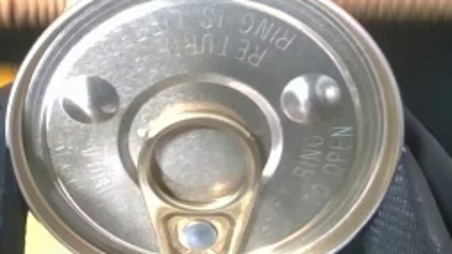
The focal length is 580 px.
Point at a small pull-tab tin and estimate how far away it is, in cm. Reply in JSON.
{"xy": [199, 224], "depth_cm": 10.9}
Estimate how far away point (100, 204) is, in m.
0.11
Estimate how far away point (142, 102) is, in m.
0.10
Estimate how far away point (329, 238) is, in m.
0.12
